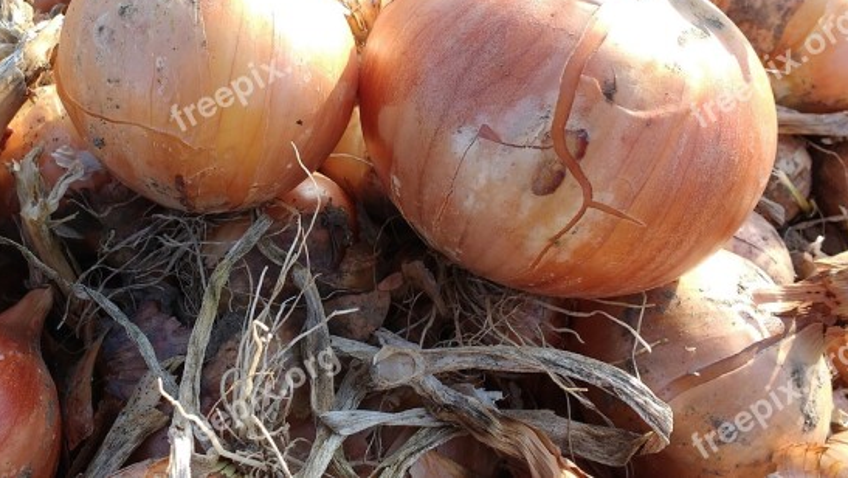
1. What depth does the camera see the onion near (x=568, y=112) at?
Approx. 25.4cm.
2. camera to the yellow onion near (x=205, y=61) distance pls
Approx. 26.7cm.
3. is the surface at (x=687, y=356) further away than 20cm from cam
True or false?
True.
